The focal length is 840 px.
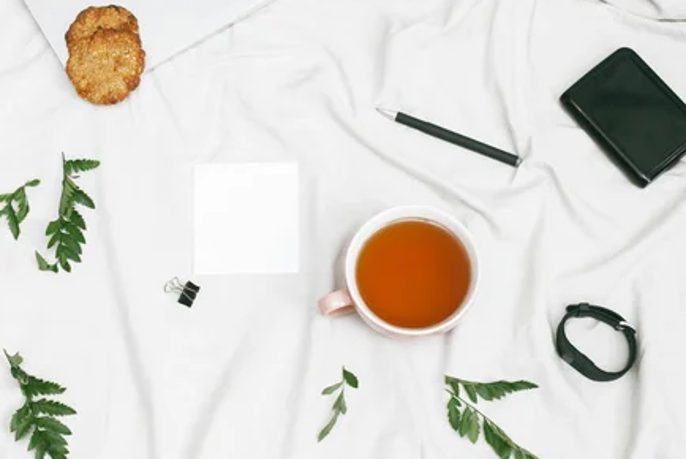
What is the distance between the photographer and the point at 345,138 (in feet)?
2.52

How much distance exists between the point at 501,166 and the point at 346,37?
190 millimetres

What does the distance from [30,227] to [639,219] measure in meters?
0.54

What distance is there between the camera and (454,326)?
702 mm

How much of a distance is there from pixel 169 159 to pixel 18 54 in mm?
178

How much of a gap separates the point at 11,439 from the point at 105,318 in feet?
0.41

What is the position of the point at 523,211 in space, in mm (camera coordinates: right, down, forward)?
(161, -16, 751)

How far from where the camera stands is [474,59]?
782 mm

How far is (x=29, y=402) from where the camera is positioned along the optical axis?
0.70 metres

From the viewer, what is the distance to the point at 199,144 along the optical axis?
0.76 meters

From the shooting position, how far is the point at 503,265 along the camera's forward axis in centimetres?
75

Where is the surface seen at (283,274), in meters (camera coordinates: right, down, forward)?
(-0.05, 0.04, 0.74)

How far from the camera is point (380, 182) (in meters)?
0.76

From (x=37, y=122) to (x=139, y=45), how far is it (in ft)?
0.40

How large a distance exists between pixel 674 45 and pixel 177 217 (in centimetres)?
49

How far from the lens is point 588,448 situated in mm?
714

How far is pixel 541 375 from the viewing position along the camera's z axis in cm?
72

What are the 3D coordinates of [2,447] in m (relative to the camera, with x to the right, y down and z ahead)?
(-0.29, 0.18, 0.71)
